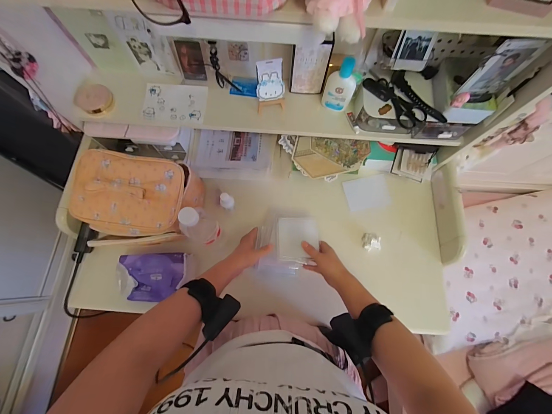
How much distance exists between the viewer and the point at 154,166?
492mm

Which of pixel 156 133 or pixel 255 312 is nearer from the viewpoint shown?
pixel 255 312

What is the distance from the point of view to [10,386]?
1018 millimetres

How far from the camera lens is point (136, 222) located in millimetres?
484

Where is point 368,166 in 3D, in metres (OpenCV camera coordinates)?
(0.261, -0.115, 0.671)

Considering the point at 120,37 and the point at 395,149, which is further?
the point at 395,149

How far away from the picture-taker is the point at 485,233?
79.9 centimetres

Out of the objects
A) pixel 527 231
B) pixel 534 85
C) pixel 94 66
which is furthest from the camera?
pixel 527 231

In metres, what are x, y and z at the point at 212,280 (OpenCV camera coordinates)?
(-0.115, 0.135, 0.437)

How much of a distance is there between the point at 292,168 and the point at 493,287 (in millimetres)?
756

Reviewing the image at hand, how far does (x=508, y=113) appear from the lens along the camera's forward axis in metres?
0.438

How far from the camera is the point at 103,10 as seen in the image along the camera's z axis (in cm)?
45.2

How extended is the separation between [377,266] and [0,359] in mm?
1610

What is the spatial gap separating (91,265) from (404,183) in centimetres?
87.6

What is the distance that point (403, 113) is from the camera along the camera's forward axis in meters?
0.497

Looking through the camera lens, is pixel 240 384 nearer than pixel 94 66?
Yes

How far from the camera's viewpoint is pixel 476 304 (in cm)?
74.9

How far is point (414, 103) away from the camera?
0.497m

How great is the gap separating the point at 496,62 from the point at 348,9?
12.03 inches

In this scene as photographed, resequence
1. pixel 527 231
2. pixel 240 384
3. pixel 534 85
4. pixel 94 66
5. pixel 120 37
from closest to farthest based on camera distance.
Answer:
pixel 240 384 < pixel 534 85 < pixel 120 37 < pixel 94 66 < pixel 527 231

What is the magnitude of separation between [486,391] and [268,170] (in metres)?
0.893

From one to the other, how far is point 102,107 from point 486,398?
1281 mm

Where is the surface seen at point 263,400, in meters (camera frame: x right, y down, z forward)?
(-0.011, 0.164, 0.202)
